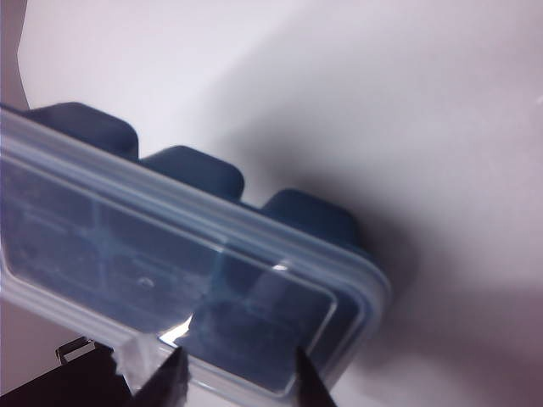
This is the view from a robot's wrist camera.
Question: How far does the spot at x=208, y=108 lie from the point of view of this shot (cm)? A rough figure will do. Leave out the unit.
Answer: 16

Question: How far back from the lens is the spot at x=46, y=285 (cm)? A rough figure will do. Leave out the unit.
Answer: 11

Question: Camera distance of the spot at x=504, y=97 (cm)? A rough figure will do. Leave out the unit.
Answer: 7

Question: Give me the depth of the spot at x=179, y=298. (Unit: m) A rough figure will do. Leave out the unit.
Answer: 0.10

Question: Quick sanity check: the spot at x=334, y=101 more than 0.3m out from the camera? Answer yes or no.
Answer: No

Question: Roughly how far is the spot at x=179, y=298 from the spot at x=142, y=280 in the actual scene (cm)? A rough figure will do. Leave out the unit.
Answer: 1

